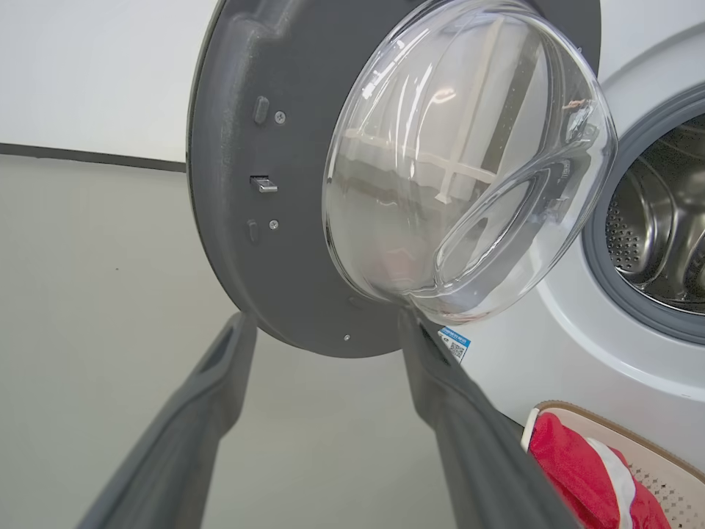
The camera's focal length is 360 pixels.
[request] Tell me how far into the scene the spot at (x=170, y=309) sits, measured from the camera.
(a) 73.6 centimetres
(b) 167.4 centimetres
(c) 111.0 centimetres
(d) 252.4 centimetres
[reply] a
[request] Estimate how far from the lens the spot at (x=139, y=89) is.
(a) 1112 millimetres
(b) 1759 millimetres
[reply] a
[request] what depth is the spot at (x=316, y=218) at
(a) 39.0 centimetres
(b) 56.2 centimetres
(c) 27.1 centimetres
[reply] c
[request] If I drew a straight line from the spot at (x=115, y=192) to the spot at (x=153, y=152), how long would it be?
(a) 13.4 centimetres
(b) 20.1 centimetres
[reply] b
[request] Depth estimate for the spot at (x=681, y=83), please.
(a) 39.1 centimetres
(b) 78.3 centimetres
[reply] a
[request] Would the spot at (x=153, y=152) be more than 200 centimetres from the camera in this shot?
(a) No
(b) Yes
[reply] a
